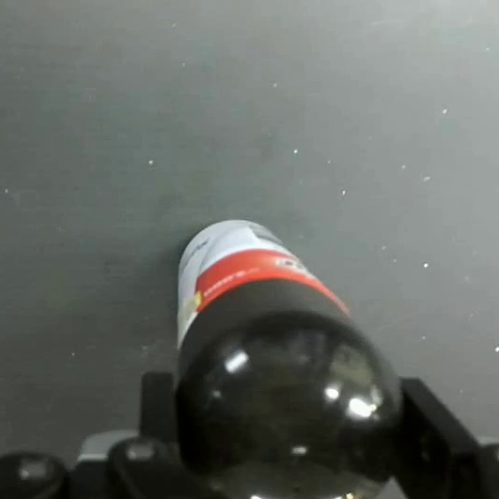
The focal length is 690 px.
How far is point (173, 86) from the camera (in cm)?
30.4
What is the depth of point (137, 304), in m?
0.334
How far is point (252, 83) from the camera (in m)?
0.303
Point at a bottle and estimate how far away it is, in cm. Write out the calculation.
Position in the image: (288, 382)
Endpoints: (178, 372), (395, 375)
Apparent size = sqrt((395 - 178)**2 + (375 - 372)**2) = 217 px
Real size ~ 4.8 cm
Depth = focal length * real size / apparent size = 690 * 4.8 / 217 = 15.3 cm
